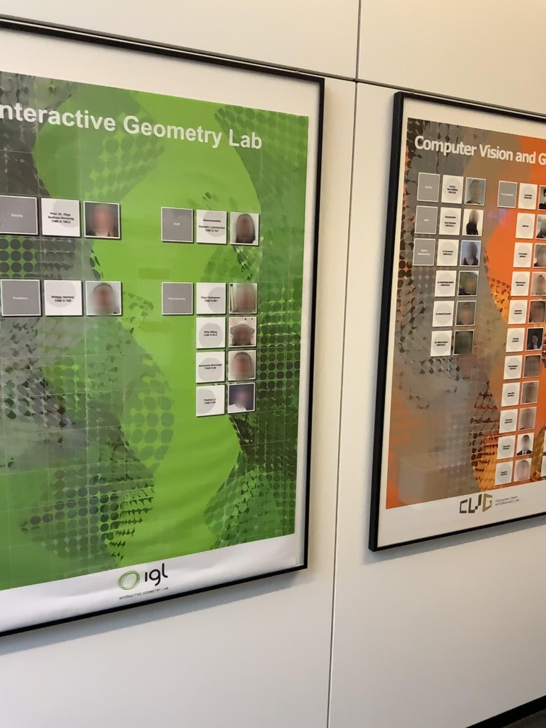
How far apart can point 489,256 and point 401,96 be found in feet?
1.77

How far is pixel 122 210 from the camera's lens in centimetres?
134

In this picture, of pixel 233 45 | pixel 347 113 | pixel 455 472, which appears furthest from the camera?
pixel 455 472

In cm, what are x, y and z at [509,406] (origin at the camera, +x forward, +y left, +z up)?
(195, -76, -16)

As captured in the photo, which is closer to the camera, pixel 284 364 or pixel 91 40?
pixel 91 40

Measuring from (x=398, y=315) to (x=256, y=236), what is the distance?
0.49 meters

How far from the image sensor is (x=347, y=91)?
156 centimetres

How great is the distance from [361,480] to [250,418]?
0.43 m

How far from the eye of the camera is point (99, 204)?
4.32 feet

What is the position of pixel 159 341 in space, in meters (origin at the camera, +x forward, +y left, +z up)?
(1.42, 0.26, 0.03)

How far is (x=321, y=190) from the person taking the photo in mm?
1572

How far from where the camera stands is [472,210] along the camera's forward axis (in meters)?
1.78

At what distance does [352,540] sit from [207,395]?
67cm

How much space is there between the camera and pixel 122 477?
143 cm

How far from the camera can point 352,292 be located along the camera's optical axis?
1.66 m

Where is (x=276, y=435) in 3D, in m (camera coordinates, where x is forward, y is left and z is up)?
(1.60, -0.01, -0.21)

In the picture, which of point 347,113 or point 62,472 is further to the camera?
point 347,113

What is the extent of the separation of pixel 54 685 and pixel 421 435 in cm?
118

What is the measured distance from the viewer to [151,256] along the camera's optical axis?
54.6 inches

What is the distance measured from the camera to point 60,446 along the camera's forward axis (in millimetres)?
1356

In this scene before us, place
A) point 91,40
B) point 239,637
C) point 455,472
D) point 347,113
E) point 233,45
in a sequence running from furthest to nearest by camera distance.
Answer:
1. point 455,472
2. point 239,637
3. point 347,113
4. point 233,45
5. point 91,40

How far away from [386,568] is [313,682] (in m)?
0.40

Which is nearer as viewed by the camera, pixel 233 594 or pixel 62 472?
pixel 62 472
